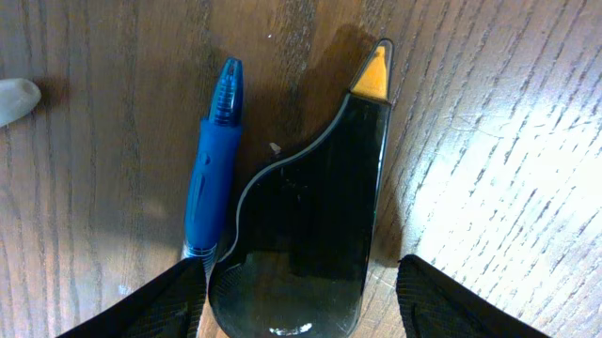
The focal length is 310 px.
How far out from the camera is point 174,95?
89mm

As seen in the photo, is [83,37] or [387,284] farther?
[387,284]

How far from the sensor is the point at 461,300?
0.06 m

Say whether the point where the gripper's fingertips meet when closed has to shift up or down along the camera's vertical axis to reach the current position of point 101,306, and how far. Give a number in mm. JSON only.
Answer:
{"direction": "down", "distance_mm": 22}

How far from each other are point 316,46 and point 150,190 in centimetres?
7.0

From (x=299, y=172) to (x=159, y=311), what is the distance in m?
0.04

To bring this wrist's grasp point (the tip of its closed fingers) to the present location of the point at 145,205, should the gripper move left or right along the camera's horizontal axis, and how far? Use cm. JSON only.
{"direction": "left", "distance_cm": 5.2}

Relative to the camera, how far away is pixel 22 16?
0.09m

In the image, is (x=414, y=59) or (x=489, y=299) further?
(x=489, y=299)

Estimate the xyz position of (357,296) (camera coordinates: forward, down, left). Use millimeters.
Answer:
(89, 38, -17)

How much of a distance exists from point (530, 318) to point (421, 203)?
6.1 cm

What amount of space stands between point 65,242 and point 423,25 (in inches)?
5.53

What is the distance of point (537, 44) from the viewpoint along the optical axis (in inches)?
2.94

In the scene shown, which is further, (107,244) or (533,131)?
(107,244)

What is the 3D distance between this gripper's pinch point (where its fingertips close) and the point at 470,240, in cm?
5.6

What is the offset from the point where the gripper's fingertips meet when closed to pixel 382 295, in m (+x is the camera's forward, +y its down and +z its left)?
(0.013, 0.011, -0.030)

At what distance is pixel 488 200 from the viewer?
0.298 ft

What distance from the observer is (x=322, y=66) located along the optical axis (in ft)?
0.27

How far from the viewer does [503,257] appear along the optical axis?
9.7 centimetres

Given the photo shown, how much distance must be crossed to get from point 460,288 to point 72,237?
0.13 m

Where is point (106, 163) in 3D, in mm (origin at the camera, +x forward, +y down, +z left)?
(100, -1, 63)

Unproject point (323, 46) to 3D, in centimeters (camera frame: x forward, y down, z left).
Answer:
(8.0, -3.2, -0.7)

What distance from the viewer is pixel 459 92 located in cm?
8.1

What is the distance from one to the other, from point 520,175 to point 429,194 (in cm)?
2.6

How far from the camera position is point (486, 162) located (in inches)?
3.41
